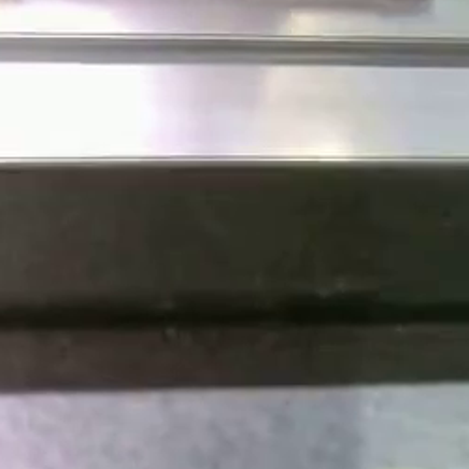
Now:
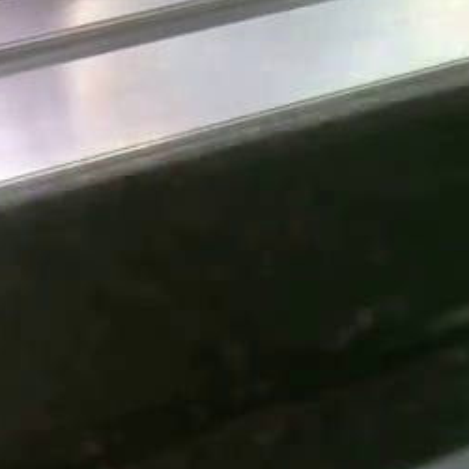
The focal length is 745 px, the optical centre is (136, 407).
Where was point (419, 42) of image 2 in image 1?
out of view
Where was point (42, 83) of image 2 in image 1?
[236, 78]
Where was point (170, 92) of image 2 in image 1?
[351, 117]
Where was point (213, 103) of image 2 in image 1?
[388, 137]
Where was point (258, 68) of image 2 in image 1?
[442, 115]
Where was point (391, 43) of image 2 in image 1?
out of view
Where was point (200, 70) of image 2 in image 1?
[386, 103]
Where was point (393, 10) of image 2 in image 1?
out of view
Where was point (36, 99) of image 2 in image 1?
[226, 92]
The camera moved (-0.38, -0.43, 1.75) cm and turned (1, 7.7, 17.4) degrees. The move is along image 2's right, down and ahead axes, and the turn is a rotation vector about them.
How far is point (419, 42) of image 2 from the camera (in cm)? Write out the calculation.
Same point in image 1: out of view, so can't triangulate
Depth ≈ 23.4 cm
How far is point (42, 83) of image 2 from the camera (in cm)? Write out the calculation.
Same point in image 1: (236, 78)
Lens distortion: small
Corrected for the turn = (236, 78) rotated by (-1, -7.7, -17.4) degrees = (36, 94)
Parallax in y = 94 − 83 = 11 px
Pixels from centre = 94 − 407 = -313 px
Depth = (focal length × move down − pixels from centre × move ahead) ÷ parallax = (745 × (-0.43) − (-313) × 1.75) ÷ 11 = (-320.35 − (-547.75)) ÷ 11 = 227.4 ÷ 11 = 20.7 cm
